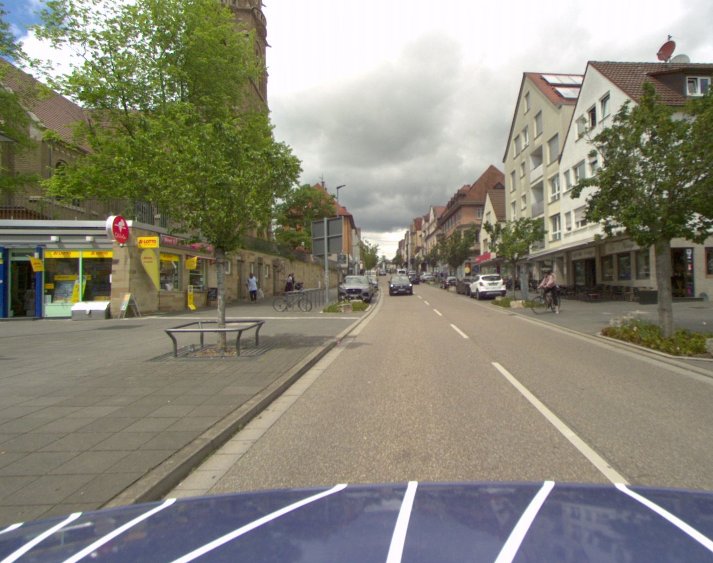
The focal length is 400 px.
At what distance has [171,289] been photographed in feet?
62.4

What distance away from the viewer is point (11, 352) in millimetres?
9996

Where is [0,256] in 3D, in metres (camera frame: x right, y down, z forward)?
(-12.60, -0.91, 16.68)

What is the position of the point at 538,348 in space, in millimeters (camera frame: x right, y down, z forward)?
(4159, 1520, 8620)

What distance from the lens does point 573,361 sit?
23.5ft

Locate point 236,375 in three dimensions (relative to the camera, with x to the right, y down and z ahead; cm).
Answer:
(-191, 156, 710)

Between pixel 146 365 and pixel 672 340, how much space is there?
10466 millimetres

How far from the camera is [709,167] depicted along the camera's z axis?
5.99m

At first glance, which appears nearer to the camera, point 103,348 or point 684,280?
point 103,348

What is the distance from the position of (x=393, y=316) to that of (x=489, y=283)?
30.3 ft

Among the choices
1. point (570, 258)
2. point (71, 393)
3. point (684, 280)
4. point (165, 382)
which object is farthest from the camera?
point (570, 258)

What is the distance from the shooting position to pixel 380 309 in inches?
810

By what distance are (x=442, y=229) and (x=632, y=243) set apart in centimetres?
6156

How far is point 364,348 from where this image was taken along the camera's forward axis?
9711 millimetres

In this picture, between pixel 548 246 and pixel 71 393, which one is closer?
pixel 71 393

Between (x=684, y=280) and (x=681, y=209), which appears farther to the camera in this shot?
(x=684, y=280)

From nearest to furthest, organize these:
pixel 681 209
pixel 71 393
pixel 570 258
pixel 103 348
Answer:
pixel 71 393 < pixel 681 209 < pixel 103 348 < pixel 570 258

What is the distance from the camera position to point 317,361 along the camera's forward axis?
26.5 feet

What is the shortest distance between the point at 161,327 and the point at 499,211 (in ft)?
115

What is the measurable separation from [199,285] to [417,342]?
15056 millimetres

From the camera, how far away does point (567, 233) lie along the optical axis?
78.5 feet

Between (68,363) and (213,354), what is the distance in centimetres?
239

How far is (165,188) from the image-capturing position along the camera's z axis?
8.36m
